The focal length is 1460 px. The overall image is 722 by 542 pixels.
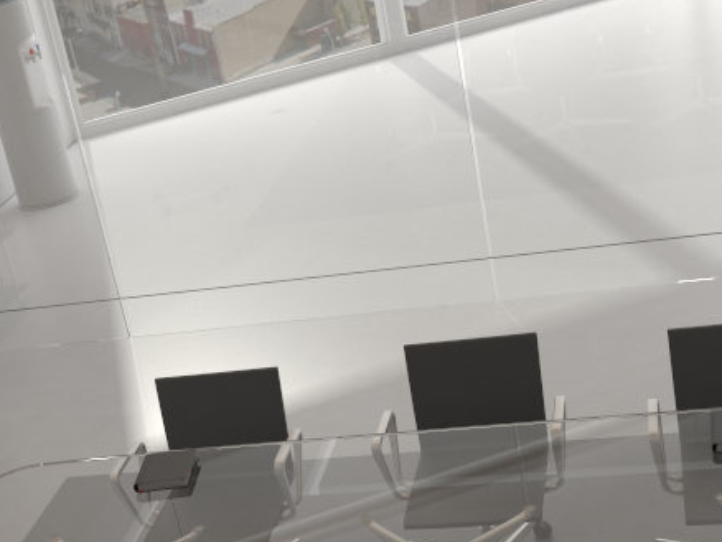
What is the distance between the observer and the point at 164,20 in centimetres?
677

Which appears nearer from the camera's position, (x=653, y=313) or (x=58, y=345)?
(x=653, y=313)

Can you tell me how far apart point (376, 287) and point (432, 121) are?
87cm

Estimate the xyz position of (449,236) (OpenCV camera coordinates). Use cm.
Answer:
(41, -16, 693)

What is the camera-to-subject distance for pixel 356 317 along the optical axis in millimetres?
7129

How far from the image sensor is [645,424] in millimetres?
4056

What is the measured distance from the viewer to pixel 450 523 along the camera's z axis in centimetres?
374

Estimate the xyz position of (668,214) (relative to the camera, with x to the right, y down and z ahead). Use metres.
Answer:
(1.38, -0.25, 6.71)

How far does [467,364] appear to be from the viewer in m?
4.63

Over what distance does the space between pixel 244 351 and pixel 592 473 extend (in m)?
3.34

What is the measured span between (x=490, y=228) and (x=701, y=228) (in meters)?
0.94

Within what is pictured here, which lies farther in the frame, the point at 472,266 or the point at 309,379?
the point at 472,266

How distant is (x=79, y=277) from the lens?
7337mm

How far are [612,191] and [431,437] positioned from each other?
110 inches

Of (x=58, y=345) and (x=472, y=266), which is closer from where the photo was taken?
(x=472, y=266)

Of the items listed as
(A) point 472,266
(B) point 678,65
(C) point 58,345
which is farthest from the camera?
(C) point 58,345

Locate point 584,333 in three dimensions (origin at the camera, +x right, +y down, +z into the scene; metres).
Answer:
(0.98, 0.28, 6.48)

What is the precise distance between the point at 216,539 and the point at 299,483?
328 mm

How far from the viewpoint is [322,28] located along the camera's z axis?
666 cm

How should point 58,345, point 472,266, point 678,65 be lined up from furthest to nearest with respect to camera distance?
point 58,345 → point 472,266 → point 678,65

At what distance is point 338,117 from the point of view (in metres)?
6.80

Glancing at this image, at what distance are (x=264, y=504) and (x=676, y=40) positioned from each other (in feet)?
10.9

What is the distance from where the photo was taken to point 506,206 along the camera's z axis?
6.82 metres
